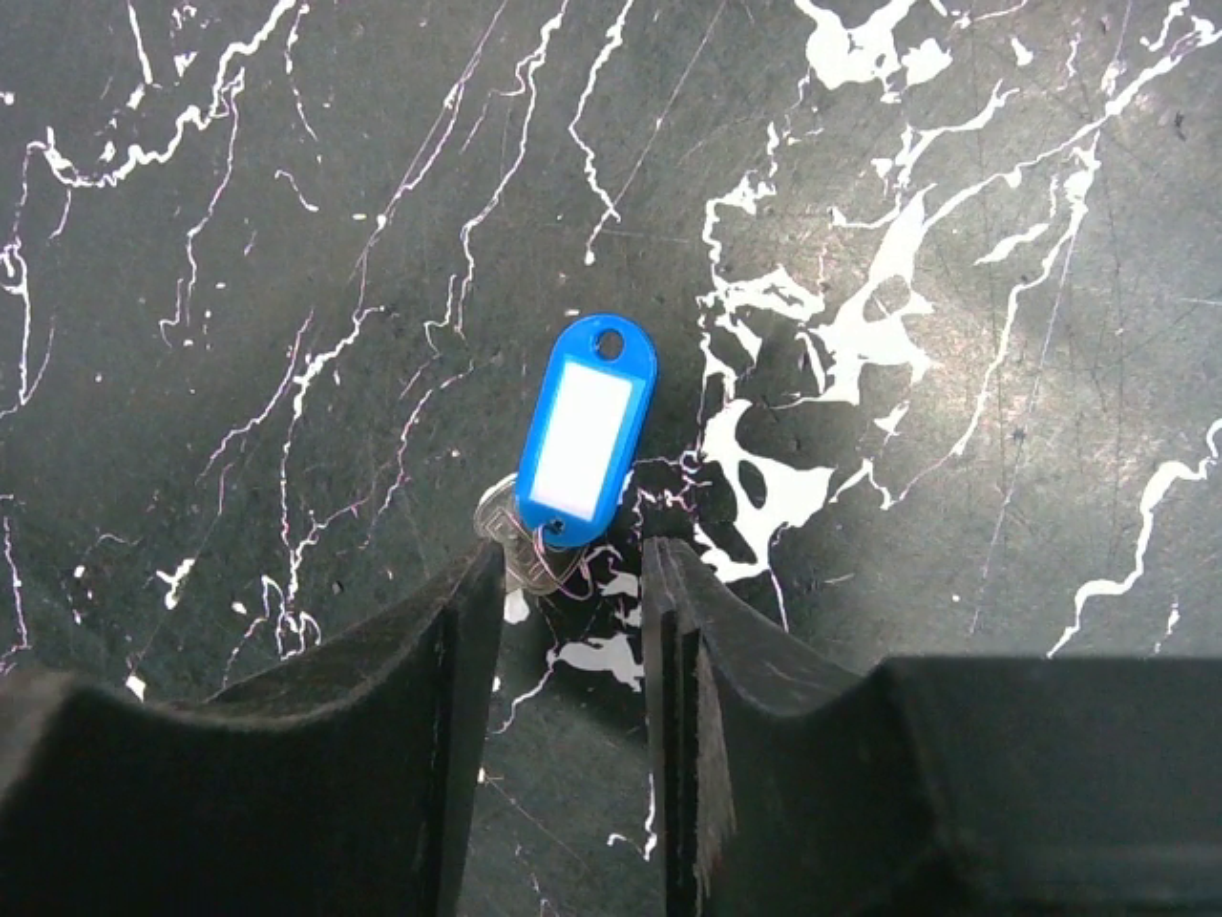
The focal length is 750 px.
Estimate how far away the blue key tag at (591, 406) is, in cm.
15.1
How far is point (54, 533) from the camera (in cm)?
19.8
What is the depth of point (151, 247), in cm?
17.8
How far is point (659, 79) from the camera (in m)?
0.14
